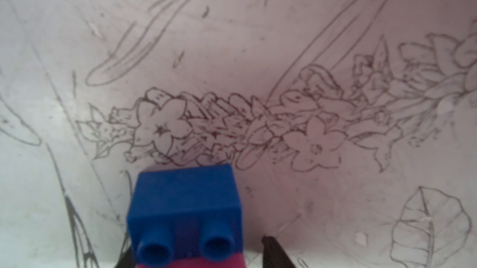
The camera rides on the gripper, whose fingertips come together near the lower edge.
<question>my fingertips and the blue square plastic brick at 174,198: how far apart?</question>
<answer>3.6 cm.</answer>
